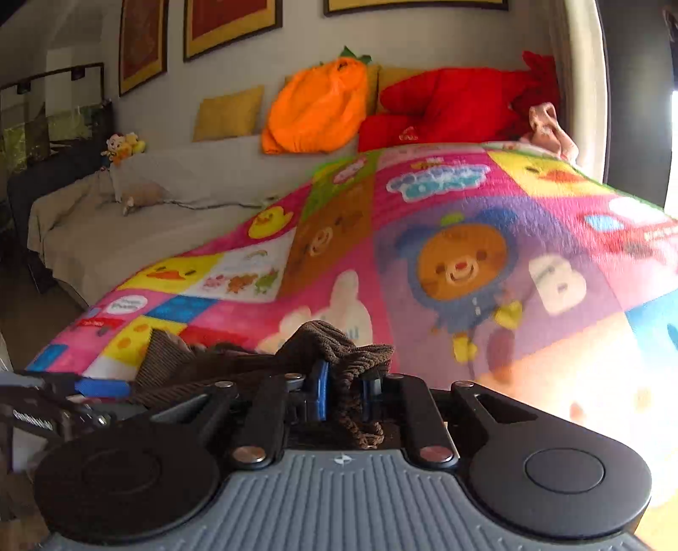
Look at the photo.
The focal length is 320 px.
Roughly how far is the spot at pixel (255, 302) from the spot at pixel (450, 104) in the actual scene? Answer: 23.6 inches
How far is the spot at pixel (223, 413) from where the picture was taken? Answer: 2.9 inches
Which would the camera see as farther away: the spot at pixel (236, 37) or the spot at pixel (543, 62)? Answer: The spot at pixel (236, 37)
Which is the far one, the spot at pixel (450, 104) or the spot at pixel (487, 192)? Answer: The spot at pixel (450, 104)
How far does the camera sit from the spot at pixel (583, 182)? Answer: 12.4 inches
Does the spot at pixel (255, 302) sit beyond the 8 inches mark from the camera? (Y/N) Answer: Y
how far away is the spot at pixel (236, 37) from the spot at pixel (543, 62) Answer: 51.9 inches
